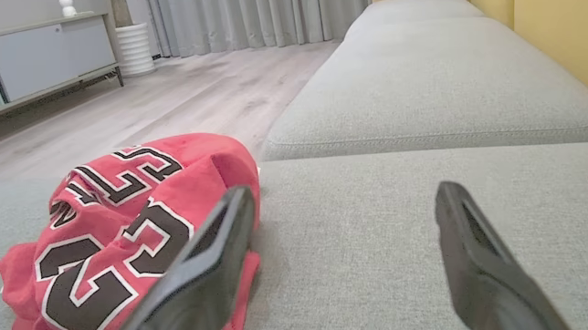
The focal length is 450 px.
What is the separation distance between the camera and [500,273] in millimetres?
74

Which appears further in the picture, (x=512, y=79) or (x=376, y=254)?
(x=512, y=79)

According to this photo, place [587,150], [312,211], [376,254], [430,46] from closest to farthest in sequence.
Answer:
1. [376,254]
2. [312,211]
3. [587,150]
4. [430,46]

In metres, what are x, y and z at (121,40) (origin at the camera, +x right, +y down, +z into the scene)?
(-1.219, -0.890, 3.321)

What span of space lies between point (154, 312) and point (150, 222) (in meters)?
0.218

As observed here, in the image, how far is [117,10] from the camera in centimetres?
338.6

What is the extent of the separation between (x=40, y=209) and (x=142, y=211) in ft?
0.889

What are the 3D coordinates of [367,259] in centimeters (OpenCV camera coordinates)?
(5.1, 6.6, 30.9)

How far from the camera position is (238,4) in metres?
3.888

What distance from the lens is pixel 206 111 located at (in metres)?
2.281

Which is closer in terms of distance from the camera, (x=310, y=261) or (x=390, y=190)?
(x=310, y=261)

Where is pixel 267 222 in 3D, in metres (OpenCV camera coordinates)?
(-0.021, 0.048, 0.379)

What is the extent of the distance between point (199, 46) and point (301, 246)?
4037 millimetres

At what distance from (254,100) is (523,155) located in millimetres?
1945

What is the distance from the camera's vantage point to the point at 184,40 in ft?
13.556

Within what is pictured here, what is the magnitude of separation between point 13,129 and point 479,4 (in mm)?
2481

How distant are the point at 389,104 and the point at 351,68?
0.875ft

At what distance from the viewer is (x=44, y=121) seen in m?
2.600

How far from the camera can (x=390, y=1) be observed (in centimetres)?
250.4

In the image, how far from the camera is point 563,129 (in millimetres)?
592

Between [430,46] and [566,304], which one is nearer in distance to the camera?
[566,304]

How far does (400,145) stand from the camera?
0.651 meters

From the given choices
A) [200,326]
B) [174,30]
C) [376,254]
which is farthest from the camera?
[174,30]
